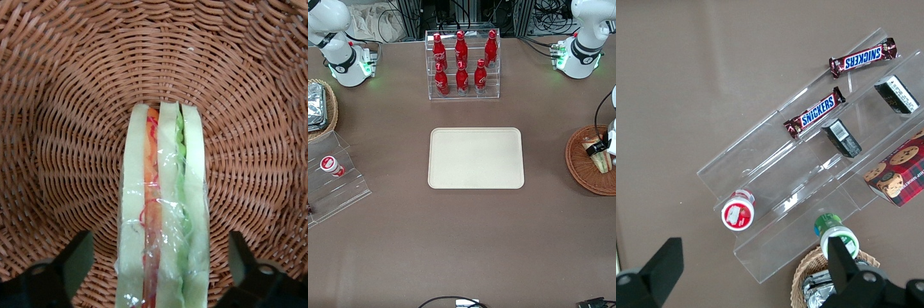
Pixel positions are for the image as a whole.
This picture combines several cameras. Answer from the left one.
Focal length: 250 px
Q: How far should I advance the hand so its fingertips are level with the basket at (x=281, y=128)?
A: approximately 38 millimeters
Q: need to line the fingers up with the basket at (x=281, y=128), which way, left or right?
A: right
